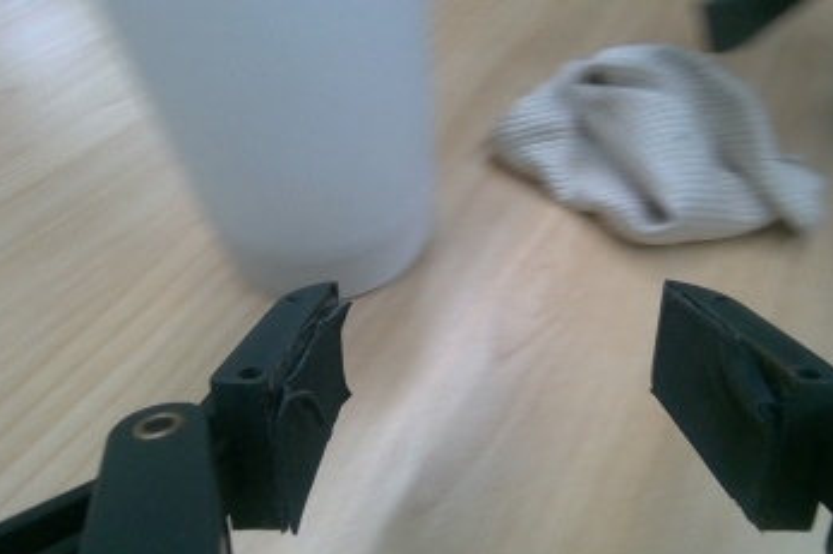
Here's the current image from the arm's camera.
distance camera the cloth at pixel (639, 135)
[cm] 20.6 centimeters or so.
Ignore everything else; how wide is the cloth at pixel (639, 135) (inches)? It measures about 4.5 inches.
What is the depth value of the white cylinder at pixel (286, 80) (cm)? About 11.9 centimeters from the camera.
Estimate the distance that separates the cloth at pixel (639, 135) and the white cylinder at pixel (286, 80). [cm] Around 14.4 centimeters, point to point.
